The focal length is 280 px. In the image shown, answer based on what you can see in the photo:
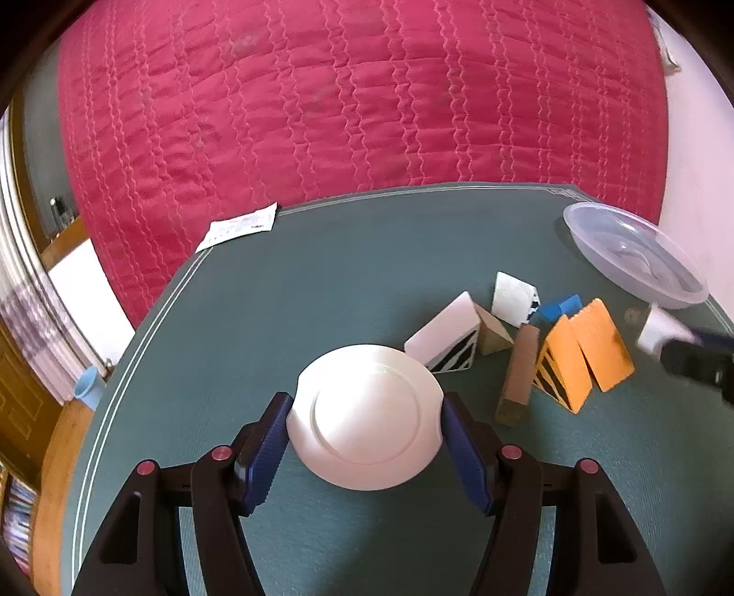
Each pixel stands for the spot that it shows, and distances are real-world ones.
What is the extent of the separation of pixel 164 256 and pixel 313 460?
2.132ft

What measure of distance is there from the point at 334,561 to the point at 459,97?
625 mm

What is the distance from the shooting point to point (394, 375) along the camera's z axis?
120mm

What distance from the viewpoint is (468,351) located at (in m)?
0.164

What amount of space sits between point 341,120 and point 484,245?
34.2 centimetres

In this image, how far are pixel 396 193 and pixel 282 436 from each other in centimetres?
45.1

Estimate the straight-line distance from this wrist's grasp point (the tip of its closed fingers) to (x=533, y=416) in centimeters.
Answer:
10.2

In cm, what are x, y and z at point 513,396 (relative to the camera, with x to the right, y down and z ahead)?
(7.3, 3.8, 12.7)

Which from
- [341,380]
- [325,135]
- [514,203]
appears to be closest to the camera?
[341,380]

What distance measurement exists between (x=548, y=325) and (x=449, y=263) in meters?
0.119

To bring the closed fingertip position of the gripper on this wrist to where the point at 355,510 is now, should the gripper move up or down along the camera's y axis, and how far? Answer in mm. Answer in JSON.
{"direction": "down", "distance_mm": 61}

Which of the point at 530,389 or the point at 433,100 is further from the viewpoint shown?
the point at 433,100

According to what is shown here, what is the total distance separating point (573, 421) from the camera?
0.132 meters

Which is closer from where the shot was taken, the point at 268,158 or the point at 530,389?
the point at 530,389

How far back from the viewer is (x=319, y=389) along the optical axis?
116mm

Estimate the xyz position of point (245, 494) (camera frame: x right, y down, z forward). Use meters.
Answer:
(-0.034, 0.048, 0.063)

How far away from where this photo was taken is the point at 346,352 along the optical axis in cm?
12.7

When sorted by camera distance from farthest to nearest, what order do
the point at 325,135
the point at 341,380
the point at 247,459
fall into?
1. the point at 325,135
2. the point at 341,380
3. the point at 247,459

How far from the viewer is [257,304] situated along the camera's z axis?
0.267 m

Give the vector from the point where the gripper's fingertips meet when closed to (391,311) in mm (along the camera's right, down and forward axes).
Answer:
(18, -43, 100)

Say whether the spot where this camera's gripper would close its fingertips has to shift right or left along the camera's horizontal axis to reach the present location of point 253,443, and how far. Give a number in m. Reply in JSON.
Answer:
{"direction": "left", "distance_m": 0.038}

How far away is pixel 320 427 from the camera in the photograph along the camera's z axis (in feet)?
0.346

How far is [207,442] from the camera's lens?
6.20 inches

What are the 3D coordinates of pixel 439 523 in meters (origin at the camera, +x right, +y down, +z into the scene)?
(0.034, 0.098, 0.109)

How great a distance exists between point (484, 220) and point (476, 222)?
15 millimetres

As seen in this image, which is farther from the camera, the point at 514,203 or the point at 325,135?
the point at 325,135

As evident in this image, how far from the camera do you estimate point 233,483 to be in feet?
0.213
